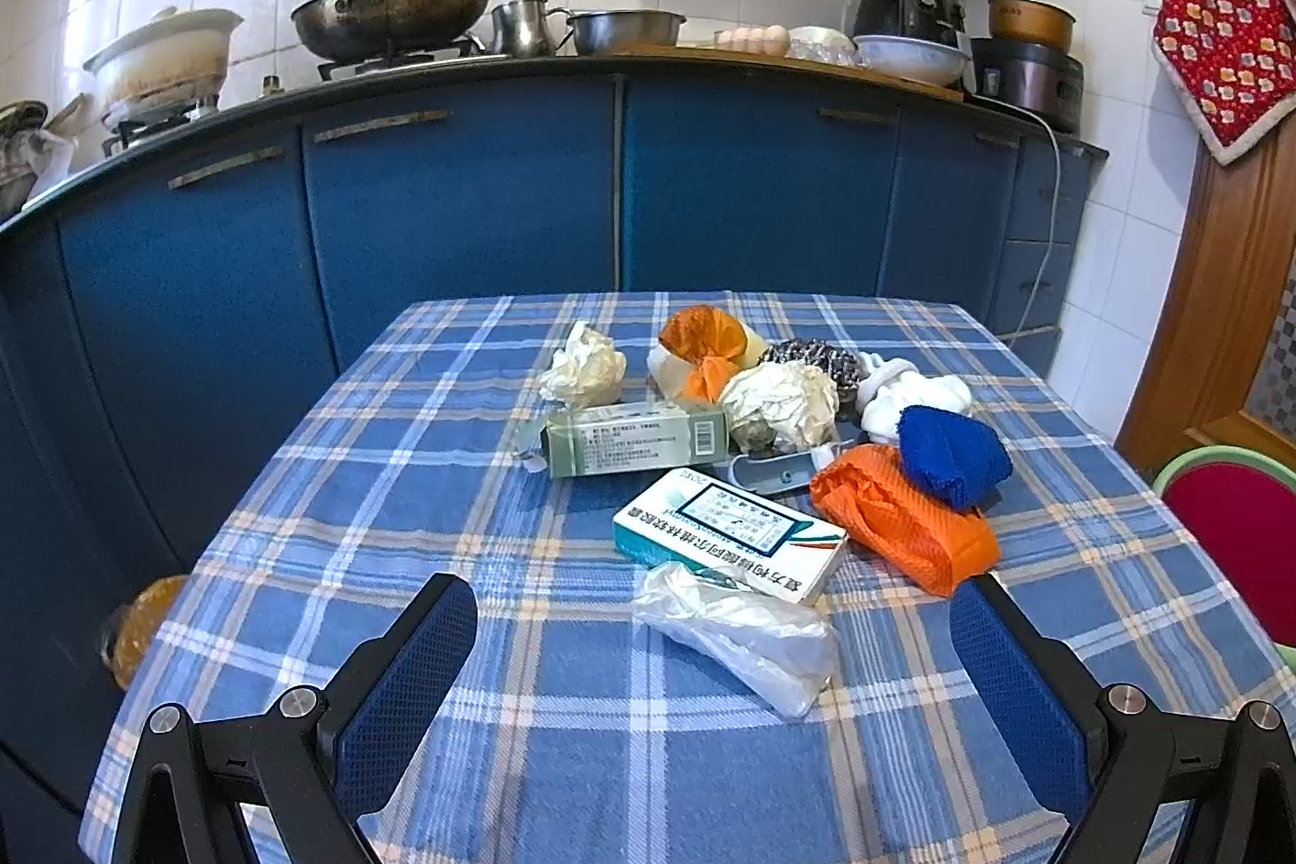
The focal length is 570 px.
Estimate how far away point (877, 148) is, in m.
0.81
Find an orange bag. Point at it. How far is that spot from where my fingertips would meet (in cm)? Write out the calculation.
Where the fingertips would meet: pixel (717, 562), depth ≈ 13.1 cm
Orange bag: pixel (703, 336), depth ≈ 34.3 cm
Forward = object depth - fingertip depth = 34.3 - 13.1 = 21.2 cm
Right of the fingertips ≈ -0.9 cm
Down from the fingertips ≈ -8.2 cm
Total distance = √(forward² + right² + down²) = √(21.2² + (-0.9)² + (-8.2)²) = 22.7 cm
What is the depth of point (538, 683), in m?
0.18
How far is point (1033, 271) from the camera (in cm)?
118.2
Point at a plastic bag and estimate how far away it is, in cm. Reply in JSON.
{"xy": [779, 646], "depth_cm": 17.6}
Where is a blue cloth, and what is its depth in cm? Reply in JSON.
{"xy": [952, 455], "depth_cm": 24.5}
